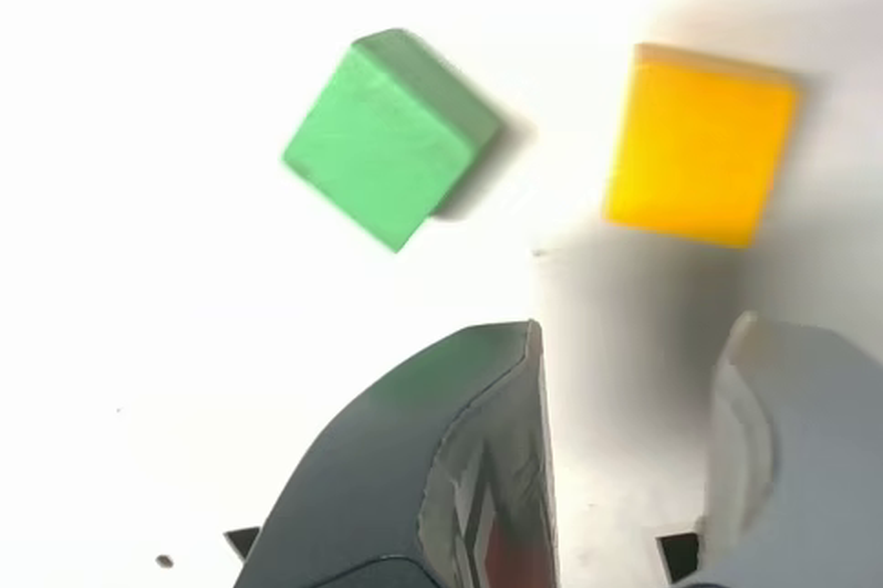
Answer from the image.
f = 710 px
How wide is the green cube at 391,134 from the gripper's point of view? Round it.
4 cm
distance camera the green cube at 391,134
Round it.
18 cm
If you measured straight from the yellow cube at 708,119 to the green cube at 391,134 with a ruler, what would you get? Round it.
8 cm
